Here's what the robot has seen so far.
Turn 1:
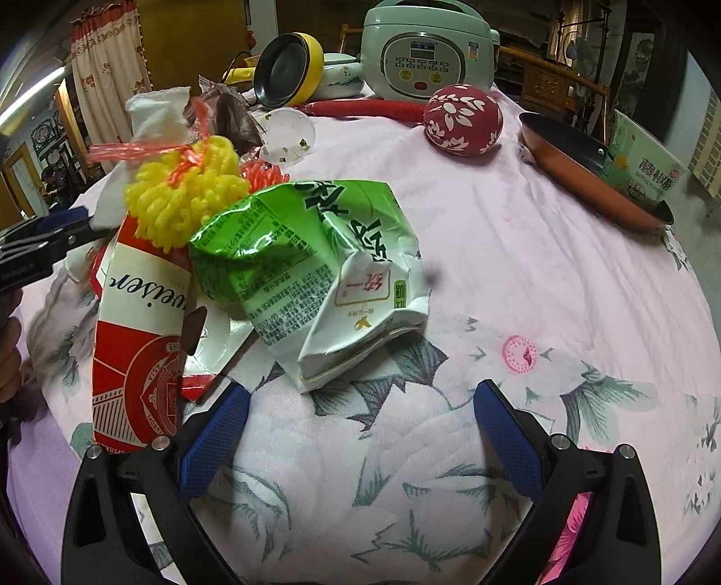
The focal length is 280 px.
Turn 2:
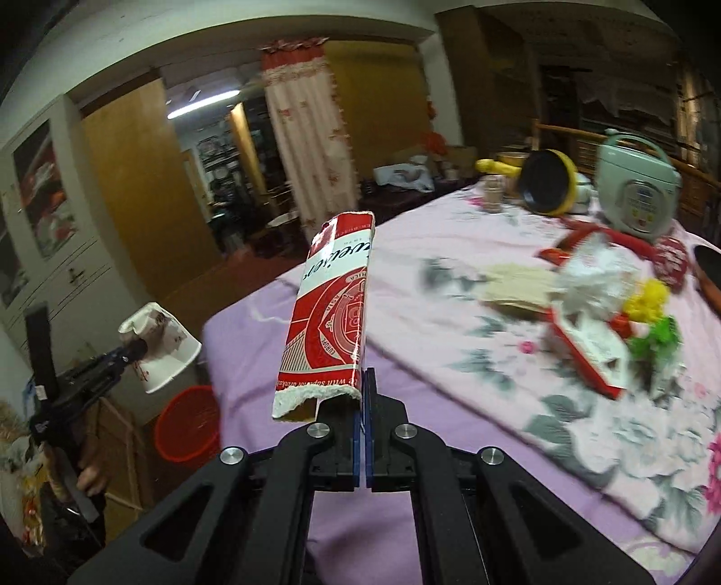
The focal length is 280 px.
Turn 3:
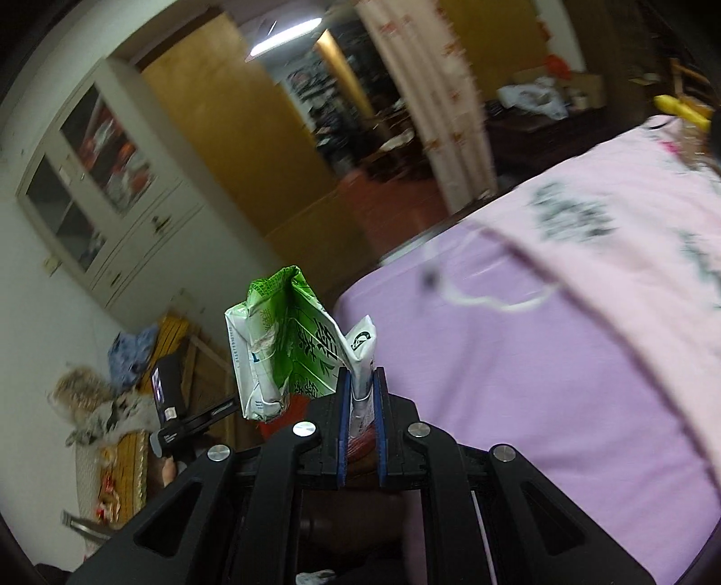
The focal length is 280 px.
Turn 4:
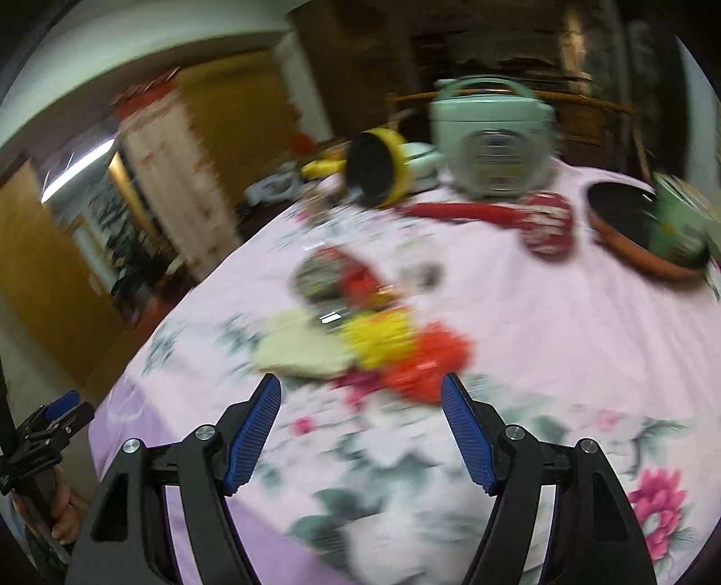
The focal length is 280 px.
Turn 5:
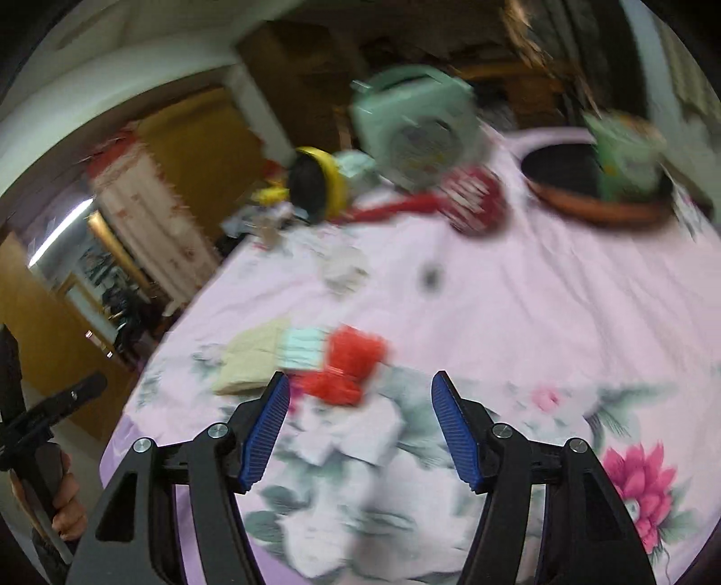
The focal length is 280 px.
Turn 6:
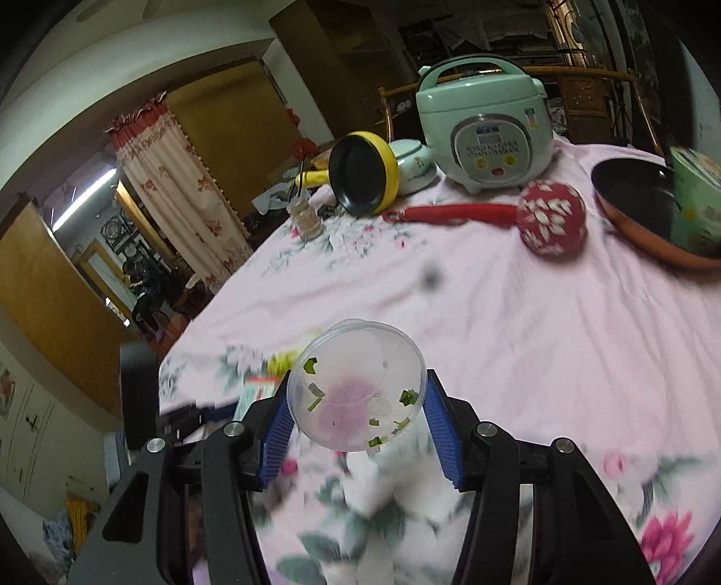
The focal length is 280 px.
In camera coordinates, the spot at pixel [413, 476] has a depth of 0.166 meters.
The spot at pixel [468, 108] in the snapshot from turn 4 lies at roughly 0.319 meters from the camera.
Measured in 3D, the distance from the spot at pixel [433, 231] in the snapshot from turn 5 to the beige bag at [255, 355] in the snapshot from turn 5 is 0.250 meters.
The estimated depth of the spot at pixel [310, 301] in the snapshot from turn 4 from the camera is 0.253 meters.
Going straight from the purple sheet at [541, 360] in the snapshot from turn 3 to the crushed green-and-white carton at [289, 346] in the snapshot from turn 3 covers 0.166 meters.
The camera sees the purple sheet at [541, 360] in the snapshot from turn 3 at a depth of 0.163 meters.
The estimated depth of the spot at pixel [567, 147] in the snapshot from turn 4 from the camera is 0.722 meters.
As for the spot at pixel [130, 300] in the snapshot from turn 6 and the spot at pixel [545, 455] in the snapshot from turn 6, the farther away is the spot at pixel [130, 300] in the snapshot from turn 6.
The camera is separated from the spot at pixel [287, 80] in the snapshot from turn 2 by 1.289 meters.
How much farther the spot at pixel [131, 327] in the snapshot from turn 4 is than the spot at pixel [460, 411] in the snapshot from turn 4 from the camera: 2.644 meters.
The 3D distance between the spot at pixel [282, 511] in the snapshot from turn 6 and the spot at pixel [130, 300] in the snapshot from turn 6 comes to 4.705 meters.
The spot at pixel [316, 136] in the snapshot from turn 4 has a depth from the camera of 2.202 meters.
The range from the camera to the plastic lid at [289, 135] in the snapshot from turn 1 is 0.203 meters.
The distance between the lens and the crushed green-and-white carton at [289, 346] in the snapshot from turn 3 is 0.141 meters.
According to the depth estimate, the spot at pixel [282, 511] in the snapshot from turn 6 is 0.175 meters from the camera.
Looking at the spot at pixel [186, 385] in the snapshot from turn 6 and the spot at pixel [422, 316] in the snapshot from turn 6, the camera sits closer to the spot at pixel [422, 316] in the snapshot from turn 6.
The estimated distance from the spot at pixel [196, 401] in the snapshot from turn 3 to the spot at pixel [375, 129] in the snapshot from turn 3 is 3.346 meters.
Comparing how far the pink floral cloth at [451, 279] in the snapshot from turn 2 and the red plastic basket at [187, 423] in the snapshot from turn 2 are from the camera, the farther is the red plastic basket.
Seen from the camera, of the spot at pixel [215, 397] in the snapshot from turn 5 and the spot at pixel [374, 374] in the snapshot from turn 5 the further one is the spot at pixel [215, 397] in the snapshot from turn 5.
